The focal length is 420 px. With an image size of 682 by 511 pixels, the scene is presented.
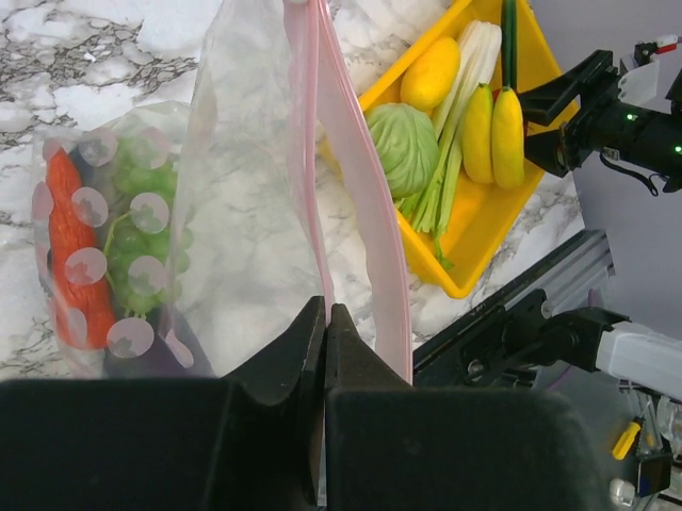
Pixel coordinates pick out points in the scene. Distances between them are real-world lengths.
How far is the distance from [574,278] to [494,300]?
206mm

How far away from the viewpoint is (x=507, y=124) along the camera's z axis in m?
0.48

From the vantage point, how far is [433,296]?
21.27 inches

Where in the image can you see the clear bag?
[245, 213]

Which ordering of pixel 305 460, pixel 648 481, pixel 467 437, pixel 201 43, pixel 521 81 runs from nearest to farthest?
1. pixel 467 437
2. pixel 305 460
3. pixel 201 43
4. pixel 521 81
5. pixel 648 481

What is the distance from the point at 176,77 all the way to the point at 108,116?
0.07 m

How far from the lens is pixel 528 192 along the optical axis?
1.794 ft

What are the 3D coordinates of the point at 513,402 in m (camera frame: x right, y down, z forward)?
(0.014, 0.011, 0.033)

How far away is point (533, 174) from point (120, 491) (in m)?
0.61

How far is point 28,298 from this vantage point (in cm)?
31.9

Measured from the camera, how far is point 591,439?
2.415 feet

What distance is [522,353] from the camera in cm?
56.8

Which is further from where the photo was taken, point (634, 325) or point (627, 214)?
point (627, 214)

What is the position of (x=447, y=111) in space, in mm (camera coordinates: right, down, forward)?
(129, -187, 520)

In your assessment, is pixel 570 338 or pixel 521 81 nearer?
pixel 570 338

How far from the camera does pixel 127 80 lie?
355mm

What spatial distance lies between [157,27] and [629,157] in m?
0.48

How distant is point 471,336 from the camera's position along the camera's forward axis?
57.0cm
